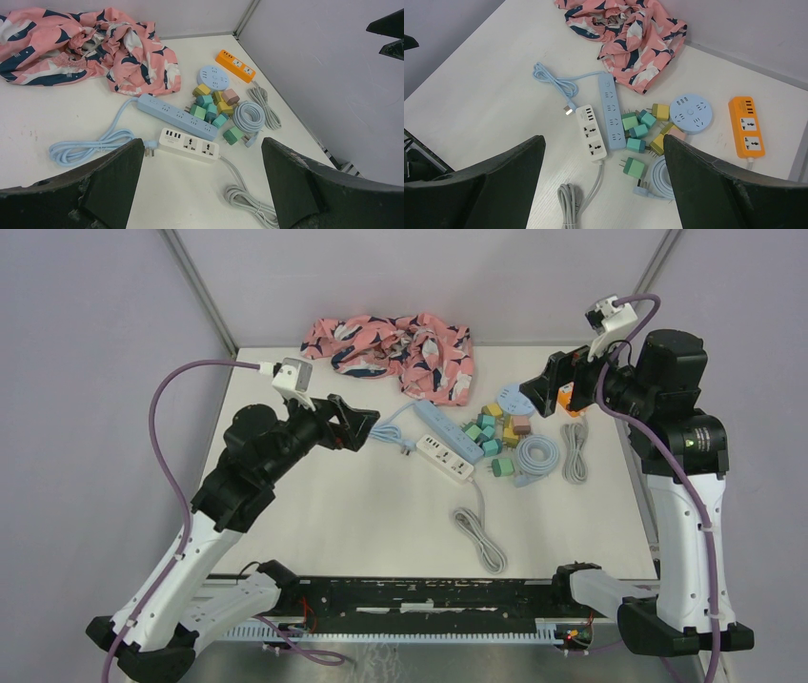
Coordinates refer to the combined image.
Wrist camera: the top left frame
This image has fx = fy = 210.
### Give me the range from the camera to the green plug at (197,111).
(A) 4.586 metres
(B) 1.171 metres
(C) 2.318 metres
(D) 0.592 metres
(D)

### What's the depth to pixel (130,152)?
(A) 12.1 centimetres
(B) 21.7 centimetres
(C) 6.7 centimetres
(A)

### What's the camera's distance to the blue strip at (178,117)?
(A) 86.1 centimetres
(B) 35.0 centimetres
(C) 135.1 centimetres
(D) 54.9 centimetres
(D)

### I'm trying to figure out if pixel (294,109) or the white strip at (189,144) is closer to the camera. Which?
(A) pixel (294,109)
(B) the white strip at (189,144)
(B)

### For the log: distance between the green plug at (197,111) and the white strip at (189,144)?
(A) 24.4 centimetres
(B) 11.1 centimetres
(B)

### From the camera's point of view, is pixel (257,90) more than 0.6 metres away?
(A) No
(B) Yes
(B)

